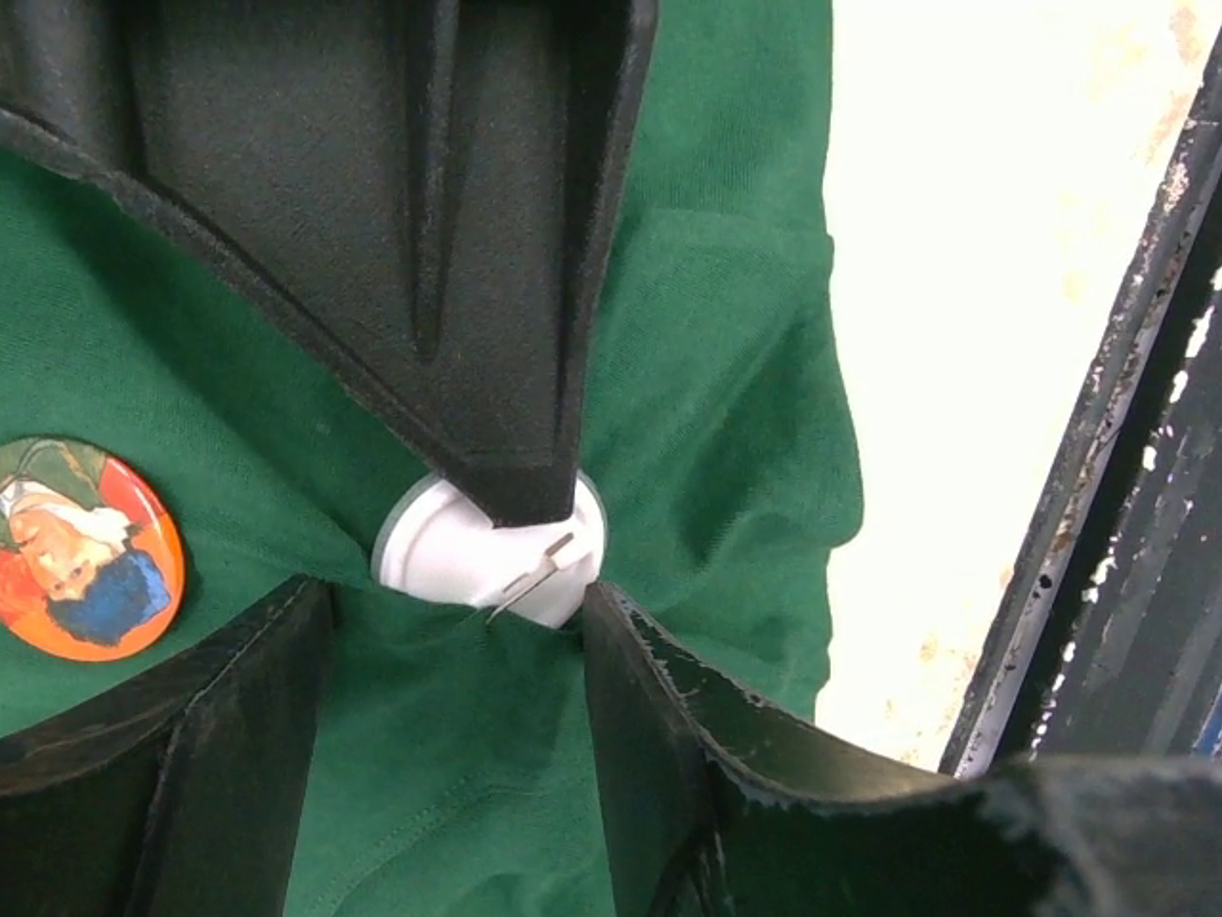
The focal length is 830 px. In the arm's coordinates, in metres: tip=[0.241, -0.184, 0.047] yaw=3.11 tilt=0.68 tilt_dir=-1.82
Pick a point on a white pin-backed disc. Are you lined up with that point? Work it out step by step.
White pin-backed disc: pixel (442, 554)
Where the gripper would land if it went straight down: (456, 598)
Offset right in the picture ≈ -0.003 m
Offset up in the picture ≈ 0.010 m
Picture right, in the arm's axes = (cos(yaw), sin(yaw)) = (cos(3.11), sin(3.11)) = (-1.000, 0.032)
Picture up, in the arm's axes = (-sin(yaw), cos(yaw)) = (-0.032, -1.000)
Move = offset right × picture right + offset up × picture up = -0.003 × (-1.000, 0.032) + 0.010 × (-0.032, -1.000) = (0.003, -0.010) m
Goal = tip + move = (0.241, -0.184) + (0.003, -0.010) = (0.244, -0.194) m
Distance to move = √(0.003² + (-0.010)²) = 0.010 m
Lined up (within 0.02 m)? 0.010 < 0.02, so yes
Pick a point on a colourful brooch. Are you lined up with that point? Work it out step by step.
Colourful brooch: pixel (69, 549)
Where the gripper would land if it went straight down: (456, 598)
Offset right in the picture ≈ -0.070 m
Offset up in the picture ≈ 0.007 m
Picture right, in the arm's axes = (cos(yaw), sin(yaw)) = (cos(3.11), sin(3.11)) = (-1.000, 0.032)
Picture up, in the arm's axes = (-sin(yaw), cos(yaw)) = (-0.032, -1.000)
Move = offset right × picture right + offset up × picture up = -0.070 × (-1.000, 0.032) + 0.007 × (-0.032, -1.000) = (0.070, -0.009) m
Goal = tip + move = (0.241, -0.184) + (0.070, -0.009) = (0.311, -0.193) m
Distance to move = √(0.070² + (-0.009)²) = 0.071 m
Lined up (within 0.02 m)? 0.071 ≥ 0.02, so no
